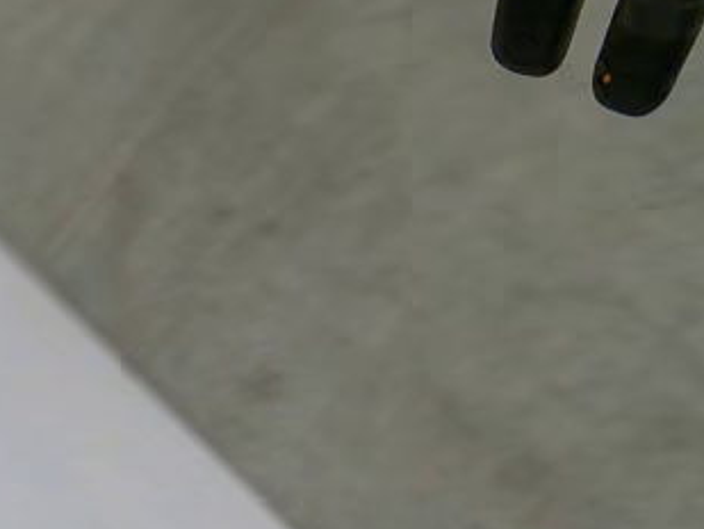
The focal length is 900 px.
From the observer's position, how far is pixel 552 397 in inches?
25.84

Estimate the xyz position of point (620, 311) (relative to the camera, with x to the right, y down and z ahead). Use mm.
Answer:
(185, 33, 644)

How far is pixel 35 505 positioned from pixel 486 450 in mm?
330

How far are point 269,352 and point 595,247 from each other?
252mm

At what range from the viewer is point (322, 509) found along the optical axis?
696 mm

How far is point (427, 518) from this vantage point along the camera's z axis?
0.679 m

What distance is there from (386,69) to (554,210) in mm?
158

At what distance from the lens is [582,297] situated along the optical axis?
0.649 m

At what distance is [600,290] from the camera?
2.121 feet

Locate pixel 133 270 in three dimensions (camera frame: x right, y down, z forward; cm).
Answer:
(-17.8, 0.5, 72.0)

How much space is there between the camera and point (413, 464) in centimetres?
67.9

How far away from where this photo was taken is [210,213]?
0.704 m

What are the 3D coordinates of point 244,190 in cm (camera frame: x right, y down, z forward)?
(-8.4, -5.7, 69.8)

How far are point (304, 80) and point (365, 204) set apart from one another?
10.4cm

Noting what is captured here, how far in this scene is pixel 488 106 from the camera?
0.657m

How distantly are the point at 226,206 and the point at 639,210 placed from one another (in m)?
0.300

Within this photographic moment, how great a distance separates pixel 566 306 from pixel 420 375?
4.53 inches

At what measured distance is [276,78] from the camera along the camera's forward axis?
0.688m
